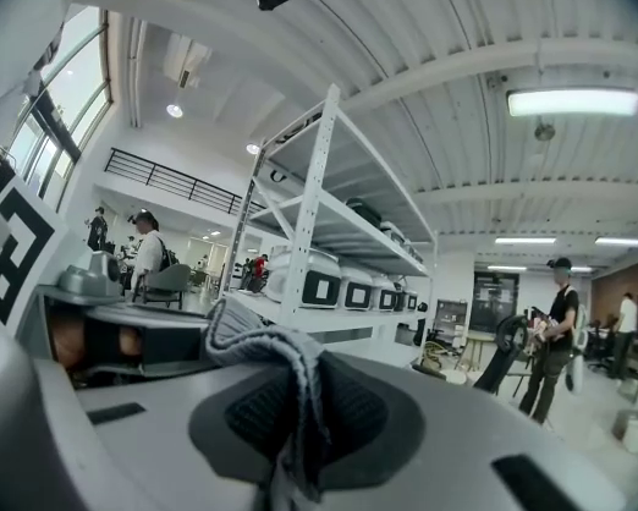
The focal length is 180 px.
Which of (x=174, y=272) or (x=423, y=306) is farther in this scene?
(x=423, y=306)

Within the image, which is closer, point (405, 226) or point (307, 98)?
point (307, 98)

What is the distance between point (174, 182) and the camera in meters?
4.45

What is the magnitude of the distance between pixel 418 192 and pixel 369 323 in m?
2.73

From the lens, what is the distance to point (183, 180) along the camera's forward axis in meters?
4.58

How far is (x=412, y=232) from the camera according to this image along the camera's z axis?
1.85 meters

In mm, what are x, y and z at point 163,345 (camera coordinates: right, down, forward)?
(-81, 46, 72)

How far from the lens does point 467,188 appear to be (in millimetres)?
2203

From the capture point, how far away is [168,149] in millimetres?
4180

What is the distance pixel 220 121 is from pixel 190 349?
6.06m

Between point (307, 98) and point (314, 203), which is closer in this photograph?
point (314, 203)

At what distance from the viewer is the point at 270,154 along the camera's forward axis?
3.314 feet

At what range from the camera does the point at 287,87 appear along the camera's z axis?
3.872 ft

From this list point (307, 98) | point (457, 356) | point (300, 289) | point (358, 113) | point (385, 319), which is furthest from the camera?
point (457, 356)

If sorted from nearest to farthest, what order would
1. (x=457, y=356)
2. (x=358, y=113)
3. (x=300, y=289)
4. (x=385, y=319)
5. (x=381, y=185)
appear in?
1. (x=300, y=289)
2. (x=385, y=319)
3. (x=381, y=185)
4. (x=358, y=113)
5. (x=457, y=356)

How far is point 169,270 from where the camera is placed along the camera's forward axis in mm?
1365

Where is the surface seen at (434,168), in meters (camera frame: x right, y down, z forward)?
(1.556, -1.179, 2.124)

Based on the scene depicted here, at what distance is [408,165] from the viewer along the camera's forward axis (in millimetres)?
2239

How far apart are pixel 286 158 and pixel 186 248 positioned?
238.63 inches

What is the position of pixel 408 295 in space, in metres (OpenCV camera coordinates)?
(0.909, 0.400, 1.737)

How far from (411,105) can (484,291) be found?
5383 millimetres

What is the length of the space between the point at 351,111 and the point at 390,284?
1.56 m

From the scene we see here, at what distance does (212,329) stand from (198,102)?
597.5 centimetres
